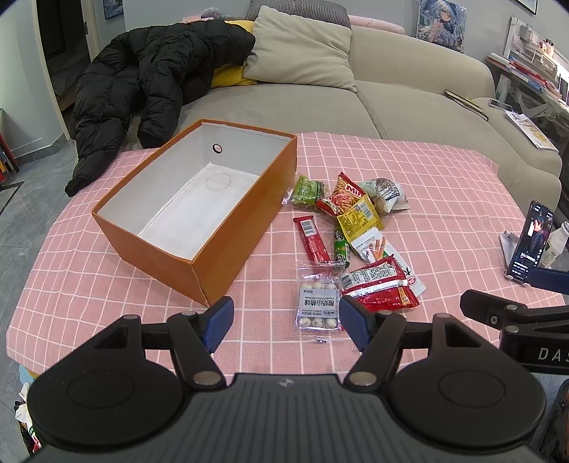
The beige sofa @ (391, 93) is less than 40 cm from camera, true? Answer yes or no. No
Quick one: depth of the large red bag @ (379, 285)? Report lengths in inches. About 14 in from the camera.
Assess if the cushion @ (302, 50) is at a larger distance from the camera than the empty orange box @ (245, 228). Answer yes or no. Yes
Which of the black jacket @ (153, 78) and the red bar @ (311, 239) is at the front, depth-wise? I'd say the red bar.
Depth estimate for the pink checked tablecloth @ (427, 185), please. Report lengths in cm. Maybe 55 cm.
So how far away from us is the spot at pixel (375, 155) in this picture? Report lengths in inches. Roughly 24 in.
